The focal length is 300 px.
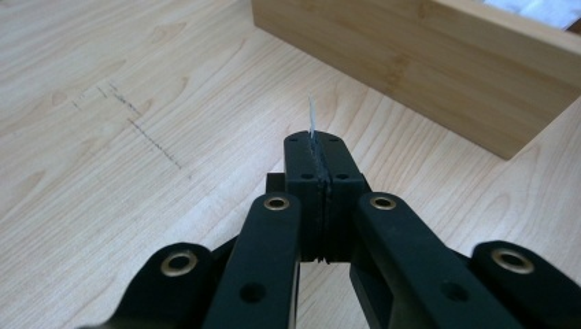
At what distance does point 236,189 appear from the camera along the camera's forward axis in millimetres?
181

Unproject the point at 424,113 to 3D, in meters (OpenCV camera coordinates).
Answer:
(0.093, -0.036, 0.206)

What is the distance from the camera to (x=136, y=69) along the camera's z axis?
243 mm

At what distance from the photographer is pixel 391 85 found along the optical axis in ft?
0.69

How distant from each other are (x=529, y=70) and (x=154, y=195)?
21.4 centimetres

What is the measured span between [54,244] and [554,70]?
27.3 cm

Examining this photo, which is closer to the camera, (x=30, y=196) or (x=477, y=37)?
(x=477, y=37)

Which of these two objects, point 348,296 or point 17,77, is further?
point 17,77

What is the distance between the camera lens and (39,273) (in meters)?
0.16

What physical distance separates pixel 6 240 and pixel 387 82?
0.833 ft

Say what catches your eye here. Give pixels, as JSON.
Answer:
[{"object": "thin tea bag packet", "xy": [311, 117]}]

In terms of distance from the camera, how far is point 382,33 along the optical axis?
18.8 cm

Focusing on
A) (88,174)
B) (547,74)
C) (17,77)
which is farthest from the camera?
(17,77)

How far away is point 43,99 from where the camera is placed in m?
0.23

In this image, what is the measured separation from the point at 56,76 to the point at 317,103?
21.3cm

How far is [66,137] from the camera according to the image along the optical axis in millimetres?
206

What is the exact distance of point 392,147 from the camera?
0.20m

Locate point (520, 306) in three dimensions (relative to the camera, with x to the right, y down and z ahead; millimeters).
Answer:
(36, 22, 47)
